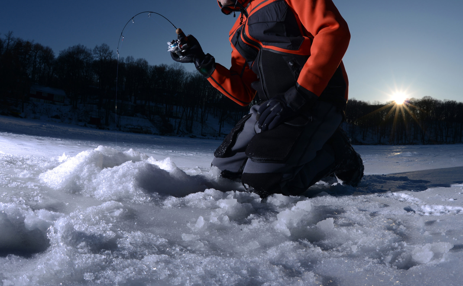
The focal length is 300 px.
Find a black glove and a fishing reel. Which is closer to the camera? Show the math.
Black glove: at (284, 107), depth ≈ 124.1 cm
Fishing reel: at (178, 44), depth ≈ 161.3 cm
Comparison: 124.1 < 161.3
Closer: black glove
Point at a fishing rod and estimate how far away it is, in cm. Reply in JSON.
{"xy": [172, 47], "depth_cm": 162.9}
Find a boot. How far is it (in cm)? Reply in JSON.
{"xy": [346, 159], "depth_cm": 140.8}
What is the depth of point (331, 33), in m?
1.22
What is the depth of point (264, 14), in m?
1.38
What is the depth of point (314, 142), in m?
1.27
